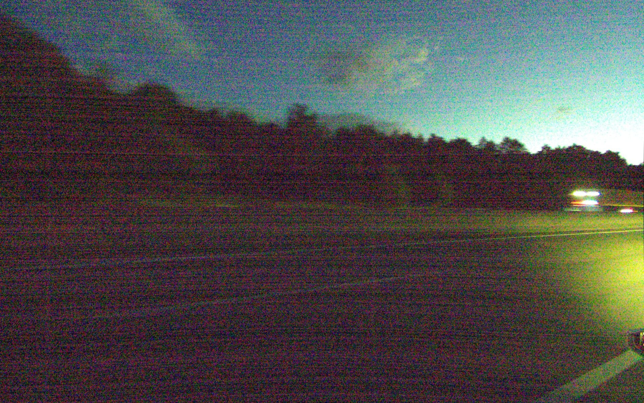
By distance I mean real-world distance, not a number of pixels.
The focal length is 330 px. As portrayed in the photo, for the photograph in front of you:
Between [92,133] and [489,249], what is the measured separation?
1279 inches

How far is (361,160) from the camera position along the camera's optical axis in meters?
67.3

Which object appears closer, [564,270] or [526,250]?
[564,270]

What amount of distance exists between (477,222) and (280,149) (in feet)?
184

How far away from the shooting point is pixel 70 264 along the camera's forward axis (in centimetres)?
700

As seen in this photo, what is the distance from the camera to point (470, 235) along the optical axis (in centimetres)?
1479

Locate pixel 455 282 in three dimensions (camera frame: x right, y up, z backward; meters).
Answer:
(2.47, -1.42, -6.23)

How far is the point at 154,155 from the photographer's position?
92.9 feet

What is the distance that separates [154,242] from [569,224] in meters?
22.4

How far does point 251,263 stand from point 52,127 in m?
26.2

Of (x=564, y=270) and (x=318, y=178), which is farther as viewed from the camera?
(x=318, y=178)

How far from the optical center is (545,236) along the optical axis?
1521 cm

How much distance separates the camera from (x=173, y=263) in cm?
735

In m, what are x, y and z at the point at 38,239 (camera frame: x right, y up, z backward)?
(-6.52, -0.78, -7.53)

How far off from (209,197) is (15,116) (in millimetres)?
16047

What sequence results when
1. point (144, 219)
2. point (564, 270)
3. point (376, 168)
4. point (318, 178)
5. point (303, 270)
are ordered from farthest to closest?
1. point (376, 168)
2. point (318, 178)
3. point (144, 219)
4. point (564, 270)
5. point (303, 270)

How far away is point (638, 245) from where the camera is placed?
12.6 metres

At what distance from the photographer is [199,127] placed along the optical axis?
5557 centimetres

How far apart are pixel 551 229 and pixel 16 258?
22931 millimetres

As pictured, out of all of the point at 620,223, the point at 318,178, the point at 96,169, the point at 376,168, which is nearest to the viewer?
the point at 620,223

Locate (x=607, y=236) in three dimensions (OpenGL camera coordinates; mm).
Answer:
(13640, -1516, -15909)

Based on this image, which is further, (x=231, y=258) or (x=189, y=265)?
(x=231, y=258)

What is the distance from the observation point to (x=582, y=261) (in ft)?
28.9
